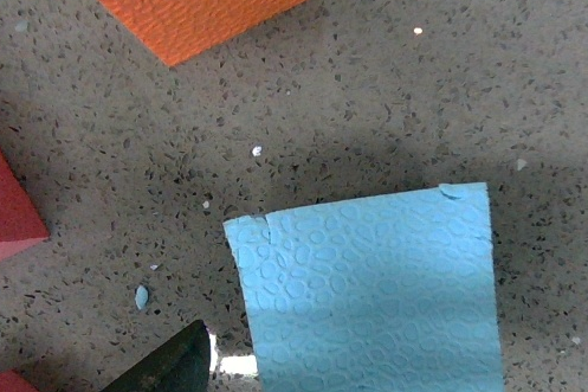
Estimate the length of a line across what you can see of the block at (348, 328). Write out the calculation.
Physical span ~ 5.4 cm
Opposite edges: (253, 344), (495, 305)
Span in pixels = sqrt((495 - 253)**2 + (344 - 305)**2) = 245 px
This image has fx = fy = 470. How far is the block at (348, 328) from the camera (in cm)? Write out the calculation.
Distance from the camera = focal length * physical span / span in pixels = 470 * 5.4 / 245 = 10.4 cm
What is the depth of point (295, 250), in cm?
10.1
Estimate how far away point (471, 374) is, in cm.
10.7
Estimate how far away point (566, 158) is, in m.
0.17
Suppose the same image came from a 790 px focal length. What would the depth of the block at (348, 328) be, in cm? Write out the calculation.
Distance from the camera = focal length * physical span / span in pixels = 790 * 5.4 / 245 = 17.4 cm
